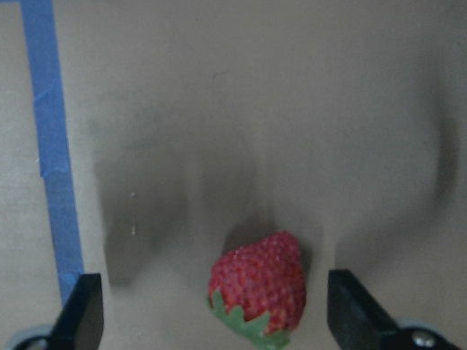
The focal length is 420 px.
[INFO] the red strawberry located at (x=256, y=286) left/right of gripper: right
